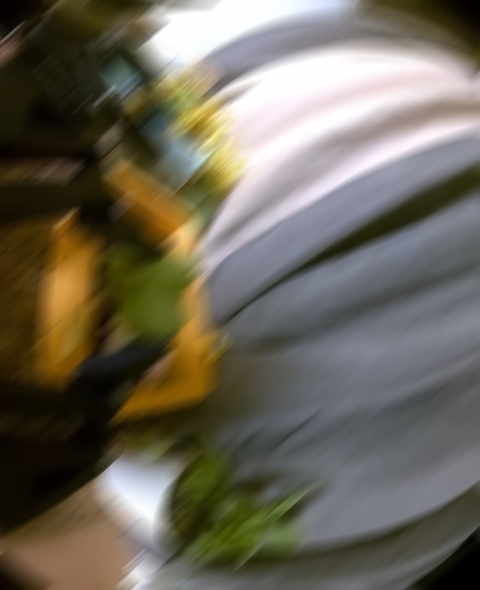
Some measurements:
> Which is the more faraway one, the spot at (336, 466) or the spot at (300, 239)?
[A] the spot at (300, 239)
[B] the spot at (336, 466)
A
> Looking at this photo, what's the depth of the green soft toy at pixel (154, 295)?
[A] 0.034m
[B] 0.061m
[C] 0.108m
C
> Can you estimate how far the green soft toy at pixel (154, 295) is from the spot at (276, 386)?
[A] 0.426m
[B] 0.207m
B
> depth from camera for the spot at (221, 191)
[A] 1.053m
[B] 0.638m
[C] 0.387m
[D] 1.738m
C
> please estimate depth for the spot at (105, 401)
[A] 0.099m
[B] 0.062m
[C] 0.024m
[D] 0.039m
B
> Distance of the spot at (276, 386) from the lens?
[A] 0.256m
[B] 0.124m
A
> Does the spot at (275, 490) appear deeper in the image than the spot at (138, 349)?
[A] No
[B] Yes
B
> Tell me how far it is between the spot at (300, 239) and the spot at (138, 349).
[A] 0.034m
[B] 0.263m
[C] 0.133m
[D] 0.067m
B
